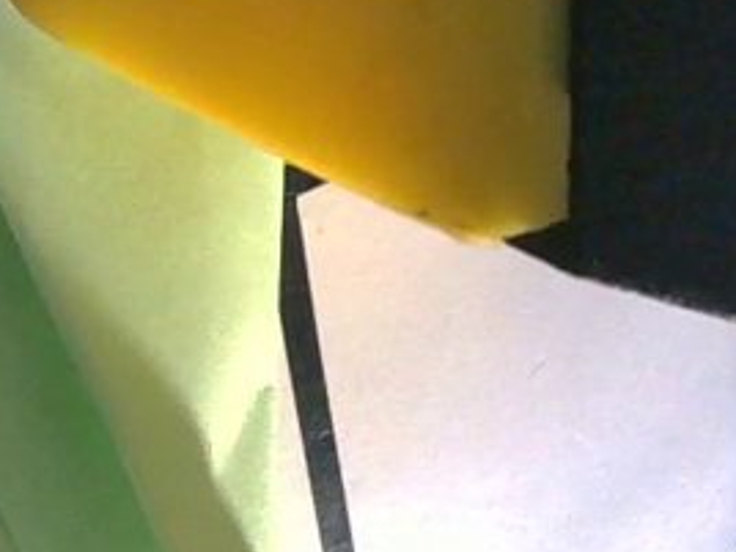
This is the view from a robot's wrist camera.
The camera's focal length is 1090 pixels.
> For my depth test, please say which of point x=259, y=245 and point x=163, y=23 is the farther object.
point x=259, y=245
> For my depth test, please say which of point x=350, y=223 and point x=567, y=89 is the farther object.
point x=350, y=223
> Can you measure point x=432, y=328 to point x=567, y=89 in mm? Number only.
65
